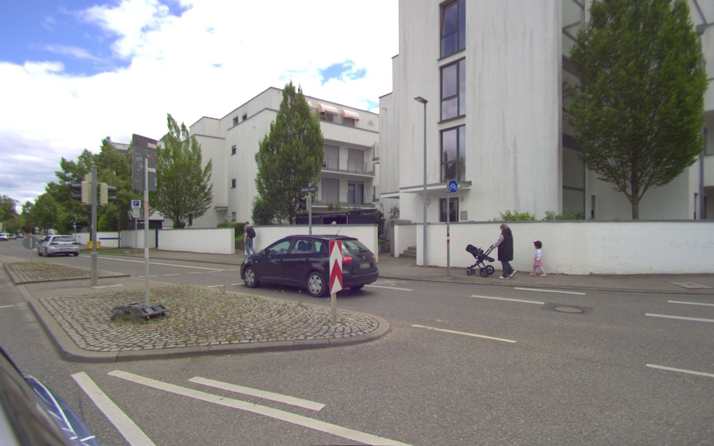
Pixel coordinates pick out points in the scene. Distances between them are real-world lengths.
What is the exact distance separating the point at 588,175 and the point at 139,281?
1671 cm

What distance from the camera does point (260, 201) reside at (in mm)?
24945

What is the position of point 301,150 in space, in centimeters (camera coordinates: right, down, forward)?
(-290, -402, 2142)

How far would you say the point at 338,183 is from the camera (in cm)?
3281

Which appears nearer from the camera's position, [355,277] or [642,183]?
[355,277]

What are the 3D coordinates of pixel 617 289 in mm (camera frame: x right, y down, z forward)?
(6536, 1627, 9112)

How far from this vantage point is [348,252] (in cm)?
938

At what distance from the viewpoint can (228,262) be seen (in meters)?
18.1

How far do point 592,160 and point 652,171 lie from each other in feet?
5.66

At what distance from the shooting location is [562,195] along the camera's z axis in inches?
519

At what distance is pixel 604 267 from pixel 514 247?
2.91 m

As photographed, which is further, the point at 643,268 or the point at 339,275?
the point at 643,268

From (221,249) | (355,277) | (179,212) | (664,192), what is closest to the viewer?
(355,277)

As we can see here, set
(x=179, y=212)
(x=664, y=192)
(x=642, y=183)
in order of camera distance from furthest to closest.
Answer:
1. (x=179, y=212)
2. (x=664, y=192)
3. (x=642, y=183)

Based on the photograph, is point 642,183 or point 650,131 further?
point 642,183

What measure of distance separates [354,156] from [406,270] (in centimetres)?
2675

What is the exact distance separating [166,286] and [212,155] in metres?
28.5

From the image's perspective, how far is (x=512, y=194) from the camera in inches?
566

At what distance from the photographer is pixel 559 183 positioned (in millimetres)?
13054

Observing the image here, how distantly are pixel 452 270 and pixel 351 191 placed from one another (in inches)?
864

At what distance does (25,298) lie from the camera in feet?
27.6

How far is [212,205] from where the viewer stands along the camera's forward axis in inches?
1422

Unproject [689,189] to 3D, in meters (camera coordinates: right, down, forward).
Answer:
(11.94, -1.11, 13.09)
